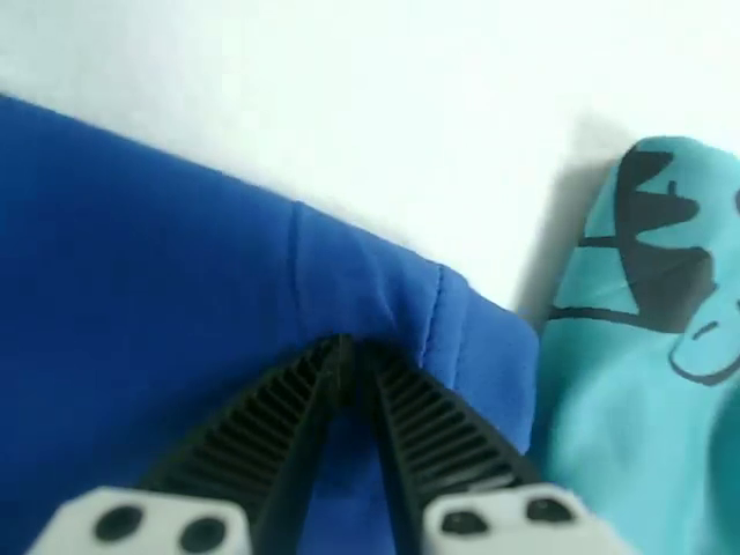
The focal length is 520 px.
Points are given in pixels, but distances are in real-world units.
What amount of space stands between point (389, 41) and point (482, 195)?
2.01 inches

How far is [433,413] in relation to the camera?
0.100 metres

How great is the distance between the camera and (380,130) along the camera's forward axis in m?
0.145

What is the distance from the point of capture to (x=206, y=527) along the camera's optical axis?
0.073 metres

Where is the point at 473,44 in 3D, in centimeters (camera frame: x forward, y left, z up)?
(15.1, -2.6, 6.7)

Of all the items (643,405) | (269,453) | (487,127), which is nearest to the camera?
(269,453)

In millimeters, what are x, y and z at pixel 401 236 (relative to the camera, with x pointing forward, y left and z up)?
(143, -5, 11)

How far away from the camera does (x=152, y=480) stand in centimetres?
8.2

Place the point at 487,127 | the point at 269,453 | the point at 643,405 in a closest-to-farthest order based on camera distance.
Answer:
the point at 269,453 → the point at 643,405 → the point at 487,127

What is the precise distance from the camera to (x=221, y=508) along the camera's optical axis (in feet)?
0.242

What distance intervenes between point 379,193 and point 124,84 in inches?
2.82

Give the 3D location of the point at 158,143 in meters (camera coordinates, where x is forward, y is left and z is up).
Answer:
(0.136, 0.058, 0.035)

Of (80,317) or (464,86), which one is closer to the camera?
(80,317)

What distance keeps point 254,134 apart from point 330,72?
2.7cm

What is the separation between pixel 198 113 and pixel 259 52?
0.078ft

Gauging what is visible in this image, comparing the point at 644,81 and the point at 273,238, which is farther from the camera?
the point at 644,81

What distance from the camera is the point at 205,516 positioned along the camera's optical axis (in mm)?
73

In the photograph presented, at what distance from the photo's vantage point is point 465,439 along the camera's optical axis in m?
0.093

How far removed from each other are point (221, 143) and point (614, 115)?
11.4cm

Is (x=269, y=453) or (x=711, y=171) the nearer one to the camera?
(x=269, y=453)

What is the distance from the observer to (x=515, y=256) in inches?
5.82

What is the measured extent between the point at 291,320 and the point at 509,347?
5.5cm

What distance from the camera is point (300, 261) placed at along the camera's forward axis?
0.130 meters
